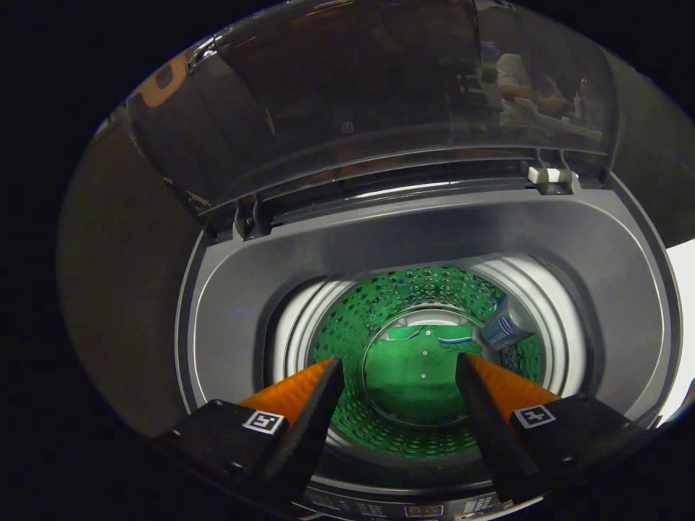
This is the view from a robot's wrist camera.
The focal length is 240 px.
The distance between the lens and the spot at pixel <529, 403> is 2.4 in.
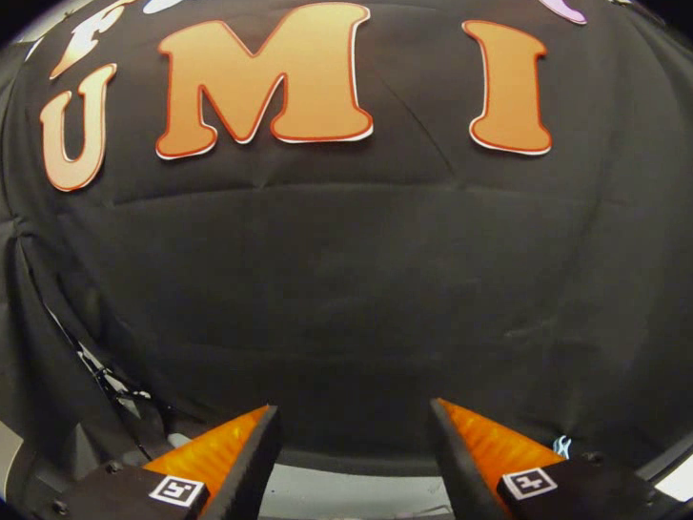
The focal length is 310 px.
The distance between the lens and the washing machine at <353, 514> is 28.1 in.
